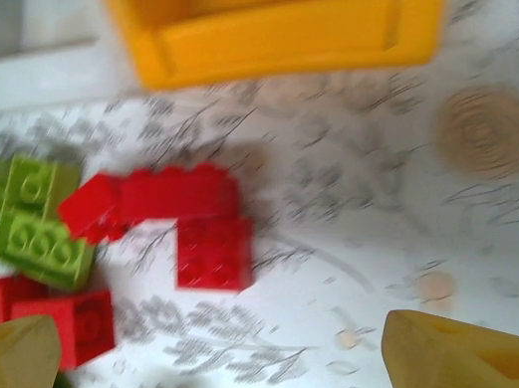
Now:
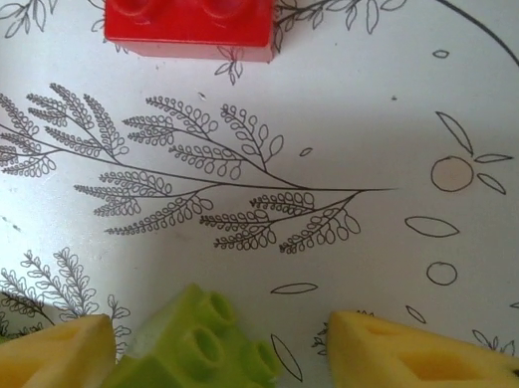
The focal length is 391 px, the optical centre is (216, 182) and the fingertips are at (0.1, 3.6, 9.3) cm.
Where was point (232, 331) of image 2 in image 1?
out of view
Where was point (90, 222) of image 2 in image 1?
[172, 367]
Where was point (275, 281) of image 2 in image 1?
out of view
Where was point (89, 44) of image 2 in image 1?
[169, 277]
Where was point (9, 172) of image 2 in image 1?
[131, 341]
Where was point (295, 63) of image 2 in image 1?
[263, 287]
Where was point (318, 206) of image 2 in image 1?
[284, 357]
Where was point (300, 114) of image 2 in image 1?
[269, 311]
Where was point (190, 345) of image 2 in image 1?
out of view
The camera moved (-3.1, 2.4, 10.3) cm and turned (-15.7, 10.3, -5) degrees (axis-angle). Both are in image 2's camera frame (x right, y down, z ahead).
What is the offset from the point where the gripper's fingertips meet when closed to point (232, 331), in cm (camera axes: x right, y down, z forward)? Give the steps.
In image 1: out of view, so can't triangulate
Depth: about 9.2 cm
Right of the camera = (x - centre x) * depth / focal length = (232 - 216) * 9.2 / 391 = 0.4 cm
Down from the camera = (y - centre y) * depth / focal length = (331 - 182) * 9.2 / 391 = 3.5 cm
Offset = (right, down, depth) - fingertips = (0.4, 3.5, 9.2) - (0.1, 3.6, 9.3) = (0.3, -0.1, -0.1) cm
Would the fingertips close on that exact spot? yes
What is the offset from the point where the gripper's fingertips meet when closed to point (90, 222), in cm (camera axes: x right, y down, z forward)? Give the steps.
In image 1: (172, 367)
Lens distortion: small, but the point shifts too little to triangulate reliably
Depth: about 10.1 cm
Right of the camera = (x - centre x) * depth / focal length = (90 - 216) * 10.1 / 391 = -3.3 cm
Down from the camera = (y - centre y) * depth / focal length = (222 - 182) * 10.1 / 391 = 1.0 cm
Offset = (right, down, depth) - fingertips = (-3.3, 1.0, 10.1) - (0.1, 3.6, 9.3) = (-3.4, -2.6, 0.8) cm
Would the fingertips close on that exact spot? no
